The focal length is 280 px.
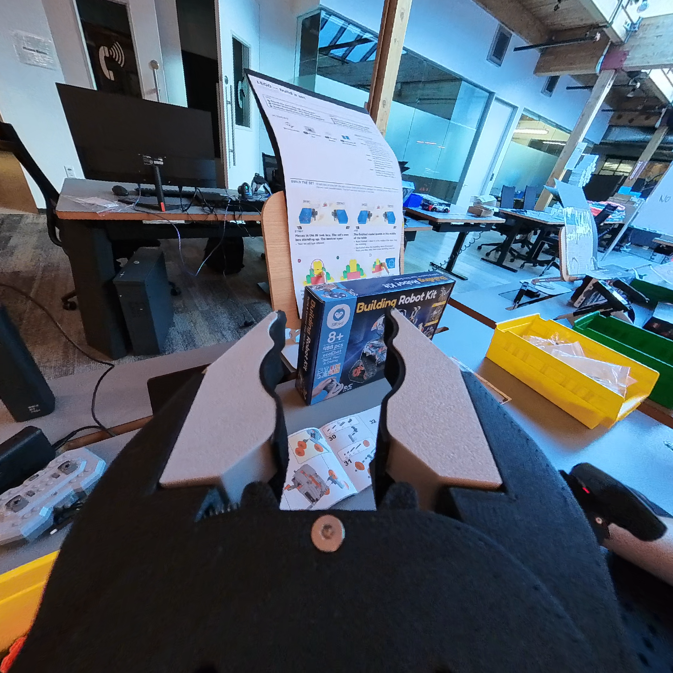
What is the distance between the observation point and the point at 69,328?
1694 millimetres

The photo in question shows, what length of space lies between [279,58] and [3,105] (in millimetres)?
2996

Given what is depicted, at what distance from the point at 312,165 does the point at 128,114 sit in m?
1.234

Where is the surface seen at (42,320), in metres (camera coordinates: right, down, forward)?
(-1.781, -0.095, 1.713)

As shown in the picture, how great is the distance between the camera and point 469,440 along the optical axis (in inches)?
2.77

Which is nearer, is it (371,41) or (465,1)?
(371,41)

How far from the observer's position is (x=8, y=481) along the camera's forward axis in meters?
0.336

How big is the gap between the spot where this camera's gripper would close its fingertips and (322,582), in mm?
121

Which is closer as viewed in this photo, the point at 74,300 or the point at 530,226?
the point at 74,300

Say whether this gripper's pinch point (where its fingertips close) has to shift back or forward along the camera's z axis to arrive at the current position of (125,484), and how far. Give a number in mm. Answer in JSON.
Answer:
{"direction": "back", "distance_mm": 91}

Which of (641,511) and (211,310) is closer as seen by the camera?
(641,511)

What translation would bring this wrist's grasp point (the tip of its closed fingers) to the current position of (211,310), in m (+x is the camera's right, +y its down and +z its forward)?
(-0.927, -0.183, 1.949)

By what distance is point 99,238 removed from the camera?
1275mm

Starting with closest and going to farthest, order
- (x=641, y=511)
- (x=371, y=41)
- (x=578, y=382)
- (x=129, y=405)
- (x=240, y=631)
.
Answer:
1. (x=240, y=631)
2. (x=641, y=511)
3. (x=129, y=405)
4. (x=578, y=382)
5. (x=371, y=41)

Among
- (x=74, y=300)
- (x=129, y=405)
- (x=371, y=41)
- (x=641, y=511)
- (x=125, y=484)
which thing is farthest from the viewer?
(x=371, y=41)

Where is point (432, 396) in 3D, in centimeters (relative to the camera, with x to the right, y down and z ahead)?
(2.8, 1.8, 8.3)

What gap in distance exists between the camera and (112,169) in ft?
4.045

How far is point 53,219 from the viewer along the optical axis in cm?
177.1

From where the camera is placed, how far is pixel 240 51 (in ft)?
10.633

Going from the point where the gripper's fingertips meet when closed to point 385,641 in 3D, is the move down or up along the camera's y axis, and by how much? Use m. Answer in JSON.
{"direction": "down", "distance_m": 0.057}

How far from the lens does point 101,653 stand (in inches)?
1.51

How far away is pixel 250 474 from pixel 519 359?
2.565ft

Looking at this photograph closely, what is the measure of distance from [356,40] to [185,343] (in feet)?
14.486

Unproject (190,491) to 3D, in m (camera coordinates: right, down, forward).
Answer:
(-0.031, 0.033, 0.061)

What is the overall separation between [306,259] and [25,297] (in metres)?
2.439

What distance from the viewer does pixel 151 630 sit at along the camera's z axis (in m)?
0.040

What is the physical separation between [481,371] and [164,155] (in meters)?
1.583
